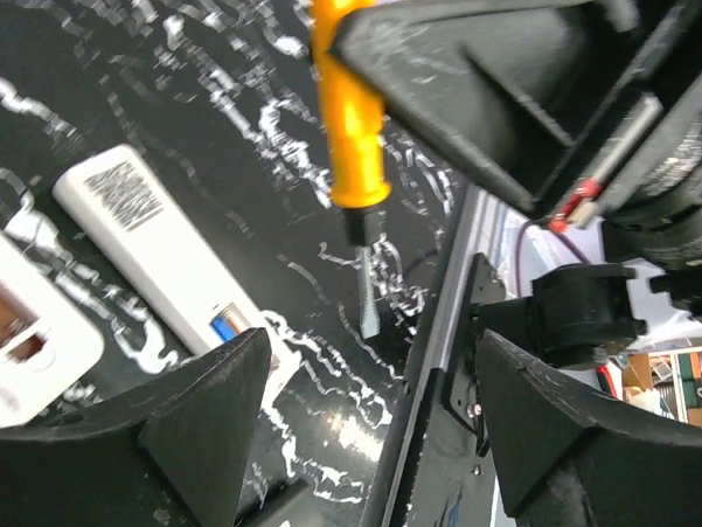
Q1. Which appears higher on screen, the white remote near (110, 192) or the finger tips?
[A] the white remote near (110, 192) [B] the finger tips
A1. A

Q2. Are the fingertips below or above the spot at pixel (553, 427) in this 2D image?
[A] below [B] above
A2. B

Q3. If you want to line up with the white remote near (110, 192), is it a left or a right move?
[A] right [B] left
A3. B

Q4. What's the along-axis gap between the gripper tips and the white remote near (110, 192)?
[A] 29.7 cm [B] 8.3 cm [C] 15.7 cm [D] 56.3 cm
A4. B

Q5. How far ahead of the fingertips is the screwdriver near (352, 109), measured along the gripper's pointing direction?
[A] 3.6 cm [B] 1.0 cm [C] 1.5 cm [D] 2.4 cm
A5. A

